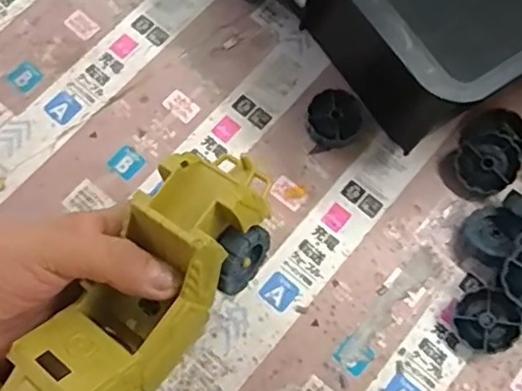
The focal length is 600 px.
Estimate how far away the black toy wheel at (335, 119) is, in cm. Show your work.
Edge pixels: (335, 88), (335, 148)
Real size: about 4.1 cm
Size in the image = 148 - 88 = 60 px
Distance from the camera = focal length * real size / size in the image = 600 * 4.1 / 60 = 41.0 cm
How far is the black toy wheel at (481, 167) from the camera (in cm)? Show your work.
Edge pixels: (442, 165), (521, 165)
Real size: about 5.2 cm
Size in the image = 521 - 442 = 79 px
Distance from the camera = focal length * real size / size in the image = 600 * 5.2 / 79 = 39.5 cm
